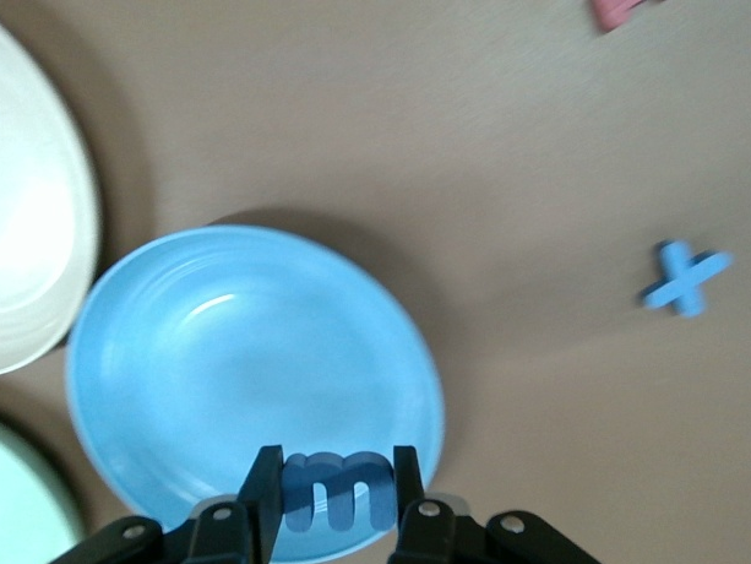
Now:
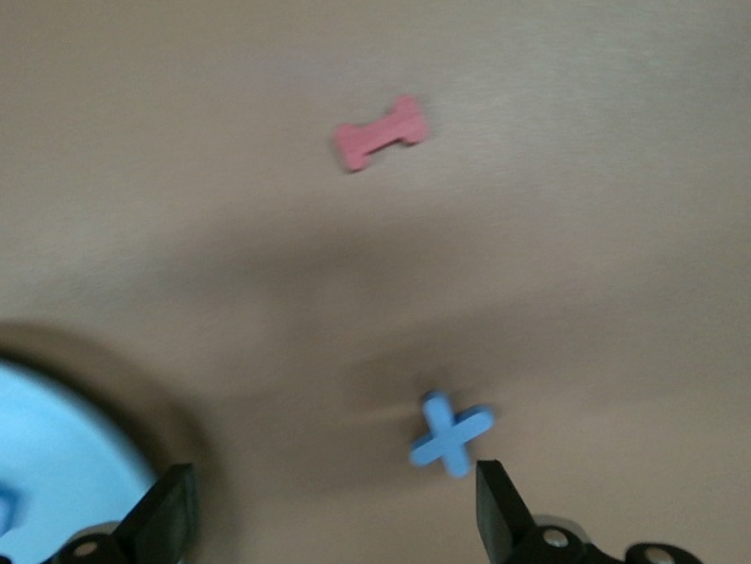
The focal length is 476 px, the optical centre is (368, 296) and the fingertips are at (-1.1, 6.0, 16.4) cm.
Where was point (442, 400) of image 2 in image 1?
[679, 245]
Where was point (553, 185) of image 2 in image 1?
out of view
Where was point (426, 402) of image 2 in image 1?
[664, 248]
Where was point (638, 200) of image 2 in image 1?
out of view
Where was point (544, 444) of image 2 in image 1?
out of view
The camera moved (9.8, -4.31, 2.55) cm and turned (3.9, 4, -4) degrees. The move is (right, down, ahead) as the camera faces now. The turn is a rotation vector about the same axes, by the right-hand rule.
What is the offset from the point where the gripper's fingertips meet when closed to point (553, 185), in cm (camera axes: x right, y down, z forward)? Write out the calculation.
Match in image 1: out of view, so can't triangulate
Depth by eye: about 18.1 cm
Right of the camera = (x - centre x) * depth / focal length = (553 - 368) * 18.1 / 476 = 7.0 cm
Down from the camera = (y - centre y) * depth / focal length = (185 - 296) * 18.1 / 476 = -4.2 cm
Offset = (right, down, depth) - fingertips = (7.0, -4.2, 18.1) - (-1.1, 6.0, 16.4) = (8.1, -10.2, 1.7) cm
Between the fingers? no
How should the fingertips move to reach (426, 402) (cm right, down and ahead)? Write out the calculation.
Match in image 1: (664, 248)
Lens distortion: small
Corrected for the turn = (664, 248) rotated by (-3.9, -4, 4) degrees = (620, 301)
Disparity in x = 620 - 426 = 194 px
Pixels from centre = 620 - 368 = 252 px
Depth = (focal length * move right - pixels from centre * move ahead) / disparity = (476 * 9.8 - 252 * 2.55) / 194 = (4664.8 - 642.6) / 194 = 4022.2 / 194 = 20.7 cm
Right of the camera = (x - centre x) * depth / focal length = (426 - 368) * 20.7 / 476 = 2.5 cm
Down from the camera = (y - centre y) * depth / focal length = (402 - 296) * 20.7 / 476 = 4.6 cm
Offset = (right, down, depth) - fingertips = (2.5, 4.6, 20.7) - (-1.1, 6.0, 16.4) = (3.6, -1.4, 4.3) cm
Between the fingers? no
